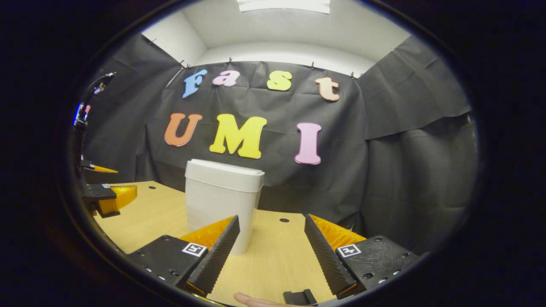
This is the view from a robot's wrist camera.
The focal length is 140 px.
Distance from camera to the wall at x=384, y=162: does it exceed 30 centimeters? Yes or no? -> Yes
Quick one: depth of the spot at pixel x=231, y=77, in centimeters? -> 92.0 centimeters
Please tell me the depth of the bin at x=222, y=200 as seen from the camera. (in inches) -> 11.1 inches
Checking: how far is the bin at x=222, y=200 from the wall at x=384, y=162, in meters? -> 0.860 meters
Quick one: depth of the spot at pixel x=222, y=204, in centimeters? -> 28.3 centimeters
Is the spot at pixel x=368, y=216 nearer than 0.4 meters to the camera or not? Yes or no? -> No
